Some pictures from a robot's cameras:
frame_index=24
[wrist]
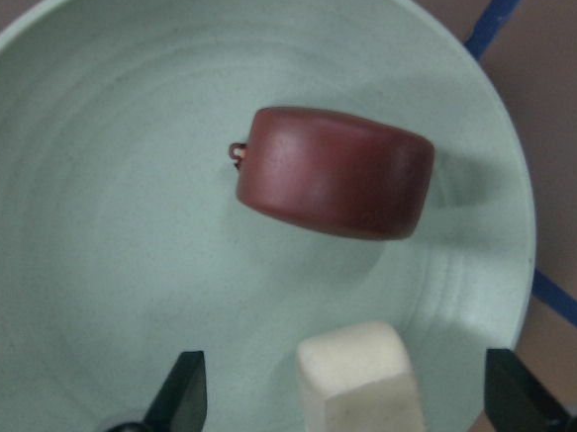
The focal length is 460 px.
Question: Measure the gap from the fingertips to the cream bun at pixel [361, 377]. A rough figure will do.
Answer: about 2 centimeters

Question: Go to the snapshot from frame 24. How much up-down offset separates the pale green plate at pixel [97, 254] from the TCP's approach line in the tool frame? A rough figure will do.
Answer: up by 4 centimeters

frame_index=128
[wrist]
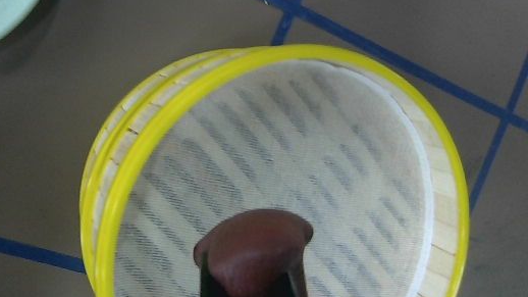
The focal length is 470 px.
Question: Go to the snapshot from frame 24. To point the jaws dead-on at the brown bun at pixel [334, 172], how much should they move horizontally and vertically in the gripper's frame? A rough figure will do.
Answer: left by 0 centimeters, up by 7 centimeters

